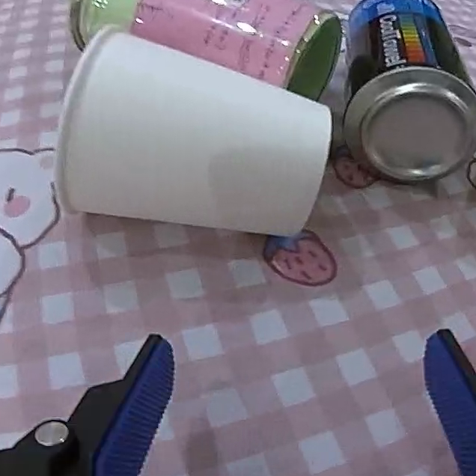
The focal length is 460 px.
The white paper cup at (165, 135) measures 2 inches across.
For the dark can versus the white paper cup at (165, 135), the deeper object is the dark can.
